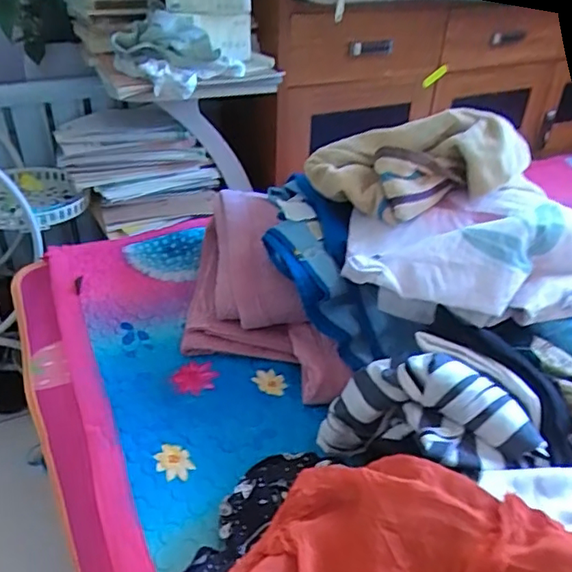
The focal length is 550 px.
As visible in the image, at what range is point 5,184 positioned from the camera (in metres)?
1.110

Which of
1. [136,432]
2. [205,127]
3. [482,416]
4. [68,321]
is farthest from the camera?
[205,127]

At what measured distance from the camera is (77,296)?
901 mm

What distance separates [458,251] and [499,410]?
194 mm

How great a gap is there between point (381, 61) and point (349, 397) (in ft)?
2.526

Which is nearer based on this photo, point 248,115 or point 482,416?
point 482,416

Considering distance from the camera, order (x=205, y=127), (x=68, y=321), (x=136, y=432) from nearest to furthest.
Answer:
(x=136, y=432), (x=68, y=321), (x=205, y=127)

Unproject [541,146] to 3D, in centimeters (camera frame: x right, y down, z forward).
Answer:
(69.0, -37.6, 148.2)

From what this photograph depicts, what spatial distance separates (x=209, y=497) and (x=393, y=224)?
39.6 centimetres

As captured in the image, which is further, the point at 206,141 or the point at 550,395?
the point at 206,141

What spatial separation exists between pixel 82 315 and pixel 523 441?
0.665 m

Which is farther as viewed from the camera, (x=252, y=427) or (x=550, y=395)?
(x=252, y=427)

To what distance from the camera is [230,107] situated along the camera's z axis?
105.9 centimetres

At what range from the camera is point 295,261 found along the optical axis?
732mm

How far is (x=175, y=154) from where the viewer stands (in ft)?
3.649

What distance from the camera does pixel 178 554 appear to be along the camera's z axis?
1.855ft

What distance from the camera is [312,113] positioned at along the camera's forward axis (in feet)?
3.777

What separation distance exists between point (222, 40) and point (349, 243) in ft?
1.580

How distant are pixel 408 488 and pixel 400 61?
0.917 metres

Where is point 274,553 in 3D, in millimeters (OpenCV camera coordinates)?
(-10, 229, 471)

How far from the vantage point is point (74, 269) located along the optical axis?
0.964m

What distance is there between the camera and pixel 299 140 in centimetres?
123.4

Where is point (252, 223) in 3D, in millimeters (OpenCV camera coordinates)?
(-50, -93, 815)
